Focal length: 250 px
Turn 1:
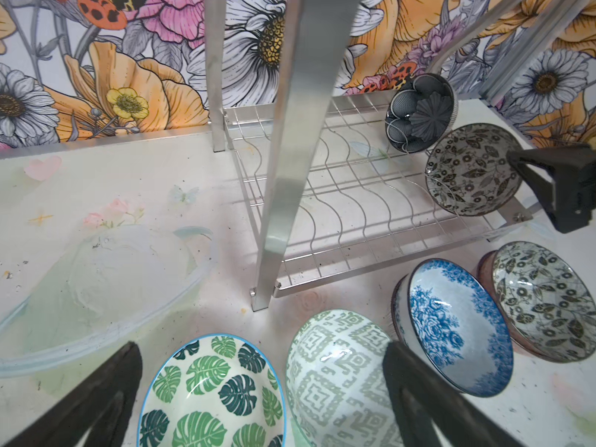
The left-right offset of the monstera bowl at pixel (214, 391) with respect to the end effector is 4.9 cm to the left.
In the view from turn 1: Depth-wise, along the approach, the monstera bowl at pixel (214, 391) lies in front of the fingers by 9.4 cm.
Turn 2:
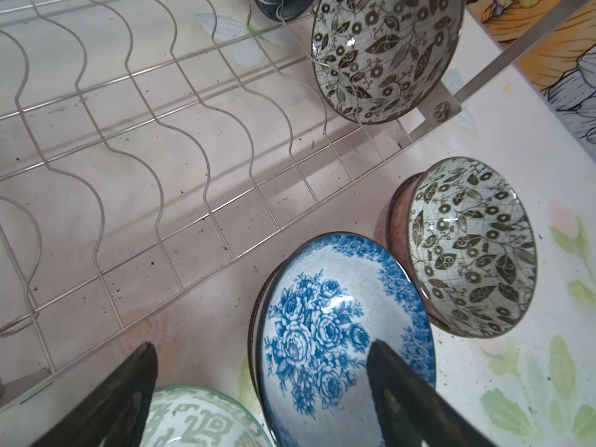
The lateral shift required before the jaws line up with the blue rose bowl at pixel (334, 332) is 5.3 cm to the right.
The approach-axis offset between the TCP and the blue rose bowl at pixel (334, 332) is 6.6 cm.
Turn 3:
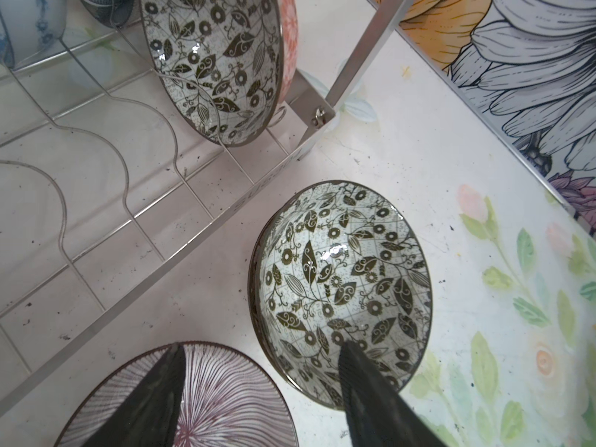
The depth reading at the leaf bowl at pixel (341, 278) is 19.4 cm.
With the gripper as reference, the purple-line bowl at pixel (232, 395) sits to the left.
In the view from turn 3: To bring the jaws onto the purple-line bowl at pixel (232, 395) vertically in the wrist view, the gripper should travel 6.8 cm down.
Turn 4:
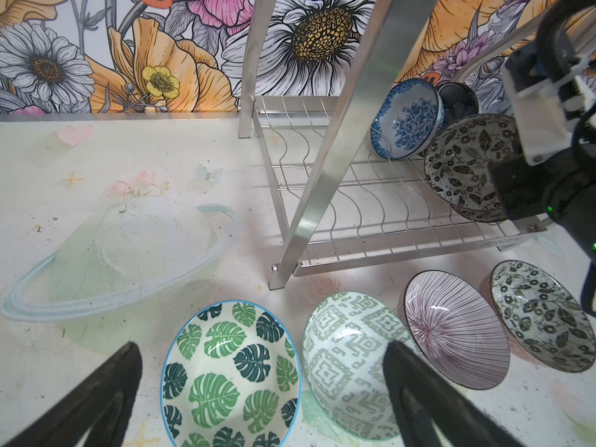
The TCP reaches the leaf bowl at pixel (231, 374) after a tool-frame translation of 3.2 cm to the left, 16.9 cm down and 10.3 cm forward.
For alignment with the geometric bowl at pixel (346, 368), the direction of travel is right.
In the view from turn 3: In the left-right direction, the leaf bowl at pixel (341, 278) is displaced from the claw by 6.2 cm to the right.
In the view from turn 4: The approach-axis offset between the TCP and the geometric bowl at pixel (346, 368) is 11.6 cm.
